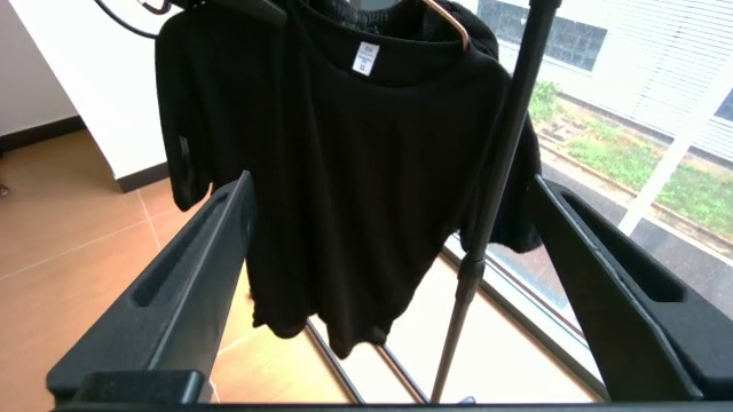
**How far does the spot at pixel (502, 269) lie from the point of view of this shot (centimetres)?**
135.8

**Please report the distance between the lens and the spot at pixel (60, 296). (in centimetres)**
132.8

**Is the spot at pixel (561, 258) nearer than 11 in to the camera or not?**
yes

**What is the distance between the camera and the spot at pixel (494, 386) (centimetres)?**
109.8

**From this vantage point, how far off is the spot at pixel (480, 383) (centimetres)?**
110.4

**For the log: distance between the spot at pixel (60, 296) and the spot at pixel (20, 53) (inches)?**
55.3

